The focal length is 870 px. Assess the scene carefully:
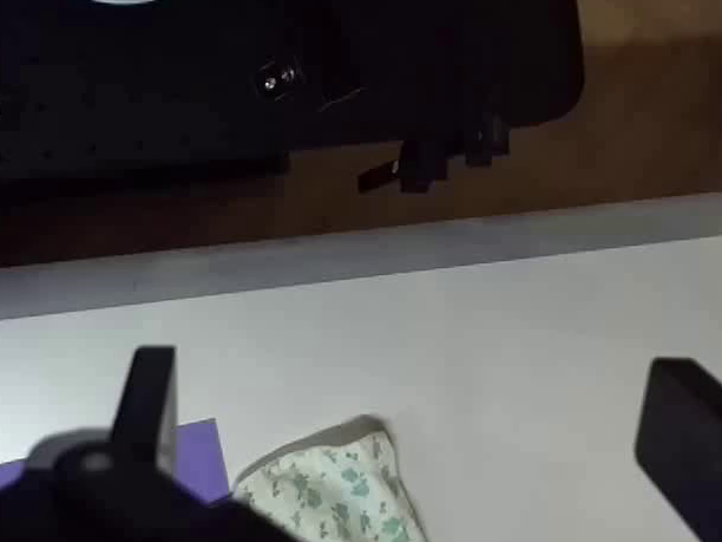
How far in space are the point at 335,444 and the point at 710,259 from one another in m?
0.344

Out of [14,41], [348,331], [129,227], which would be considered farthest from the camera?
[129,227]

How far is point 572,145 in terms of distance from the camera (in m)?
1.586

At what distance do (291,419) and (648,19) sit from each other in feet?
4.224

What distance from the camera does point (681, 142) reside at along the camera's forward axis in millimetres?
1657

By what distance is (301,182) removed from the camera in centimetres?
136.8

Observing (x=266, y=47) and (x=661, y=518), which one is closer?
(x=266, y=47)

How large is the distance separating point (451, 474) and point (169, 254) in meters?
0.267

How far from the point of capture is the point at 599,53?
160.6 cm

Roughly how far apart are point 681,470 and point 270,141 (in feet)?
1.540

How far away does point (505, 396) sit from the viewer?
0.675 metres

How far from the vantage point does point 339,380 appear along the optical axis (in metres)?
0.631

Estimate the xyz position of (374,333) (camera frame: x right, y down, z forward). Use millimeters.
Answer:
(9, 46, 640)

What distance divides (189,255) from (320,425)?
0.509 feet

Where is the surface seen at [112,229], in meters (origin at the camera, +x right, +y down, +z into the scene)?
(-0.371, -0.062, 1.260)

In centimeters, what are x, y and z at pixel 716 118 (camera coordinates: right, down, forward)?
(63.9, -27.6, 168.0)

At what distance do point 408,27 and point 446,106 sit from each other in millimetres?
61

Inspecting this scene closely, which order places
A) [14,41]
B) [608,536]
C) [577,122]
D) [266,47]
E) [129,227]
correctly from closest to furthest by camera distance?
[14,41]
[266,47]
[608,536]
[129,227]
[577,122]

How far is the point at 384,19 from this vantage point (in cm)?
60.8

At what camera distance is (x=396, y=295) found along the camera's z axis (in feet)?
2.118

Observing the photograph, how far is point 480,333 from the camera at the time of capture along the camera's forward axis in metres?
0.667

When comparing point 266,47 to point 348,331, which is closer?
point 266,47

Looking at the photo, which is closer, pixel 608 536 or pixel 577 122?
pixel 608 536
